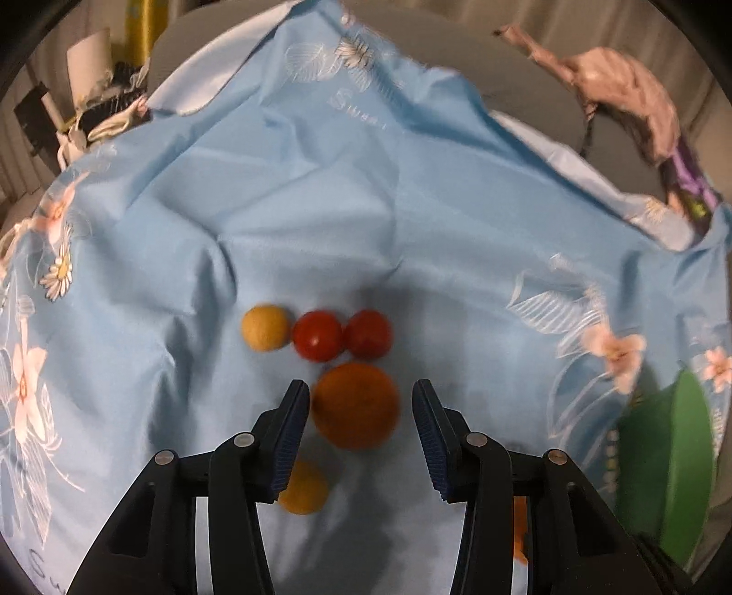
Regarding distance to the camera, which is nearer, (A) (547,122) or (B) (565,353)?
(B) (565,353)

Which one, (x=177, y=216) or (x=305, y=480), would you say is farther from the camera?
(x=177, y=216)

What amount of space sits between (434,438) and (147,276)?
0.173 metres

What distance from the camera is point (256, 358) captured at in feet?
0.485

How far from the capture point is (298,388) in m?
0.106

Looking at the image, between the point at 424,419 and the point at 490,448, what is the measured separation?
30 mm

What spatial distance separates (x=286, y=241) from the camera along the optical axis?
15.2 centimetres

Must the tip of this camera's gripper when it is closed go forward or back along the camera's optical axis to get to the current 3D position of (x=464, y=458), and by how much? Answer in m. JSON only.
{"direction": "back", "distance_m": 0.059}

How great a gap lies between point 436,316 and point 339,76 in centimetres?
34.0

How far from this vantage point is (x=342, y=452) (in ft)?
0.439

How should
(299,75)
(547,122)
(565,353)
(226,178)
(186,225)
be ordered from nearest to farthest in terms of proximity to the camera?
(186,225), (565,353), (226,178), (299,75), (547,122)

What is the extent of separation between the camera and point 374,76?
0.270 m

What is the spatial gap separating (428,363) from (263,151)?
9.60 inches

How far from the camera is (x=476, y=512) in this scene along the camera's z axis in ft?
0.161

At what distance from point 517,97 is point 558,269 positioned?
27.8 centimetres

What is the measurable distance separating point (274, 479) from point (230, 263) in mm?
127

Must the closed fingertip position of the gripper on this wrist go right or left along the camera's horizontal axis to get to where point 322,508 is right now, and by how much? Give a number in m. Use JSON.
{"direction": "left", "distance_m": 0.021}

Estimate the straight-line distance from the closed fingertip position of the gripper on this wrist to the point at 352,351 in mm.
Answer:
24

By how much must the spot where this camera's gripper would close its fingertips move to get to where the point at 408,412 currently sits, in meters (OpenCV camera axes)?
(0.025, 0.020, 0.019)

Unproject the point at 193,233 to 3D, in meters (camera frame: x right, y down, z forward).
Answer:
(-0.100, -0.047, 0.139)

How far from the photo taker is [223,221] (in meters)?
0.173

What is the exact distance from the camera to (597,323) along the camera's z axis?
168 mm

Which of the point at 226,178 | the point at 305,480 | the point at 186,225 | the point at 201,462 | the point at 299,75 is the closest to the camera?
the point at 201,462

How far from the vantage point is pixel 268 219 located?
16.8cm

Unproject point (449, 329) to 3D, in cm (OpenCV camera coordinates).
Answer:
(5.4, 1.0, 17.1)

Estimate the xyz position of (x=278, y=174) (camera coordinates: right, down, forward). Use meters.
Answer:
(-0.075, -0.123, 0.218)

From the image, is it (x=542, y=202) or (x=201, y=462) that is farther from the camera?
(x=542, y=202)
